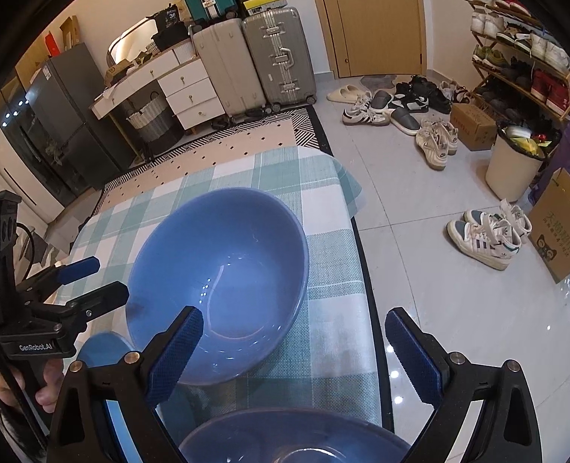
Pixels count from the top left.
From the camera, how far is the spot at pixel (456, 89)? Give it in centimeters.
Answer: Roughly 117 centimeters.
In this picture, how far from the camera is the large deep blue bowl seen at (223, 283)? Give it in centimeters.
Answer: It's about 25 centimeters away.
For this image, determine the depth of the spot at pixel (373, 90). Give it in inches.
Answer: I'd estimate 61 inches.
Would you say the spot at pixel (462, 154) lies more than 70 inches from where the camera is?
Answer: no
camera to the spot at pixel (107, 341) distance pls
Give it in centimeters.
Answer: The depth is 17 centimeters.
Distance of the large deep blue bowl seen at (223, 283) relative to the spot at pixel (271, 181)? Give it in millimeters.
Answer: 190 millimeters or so.
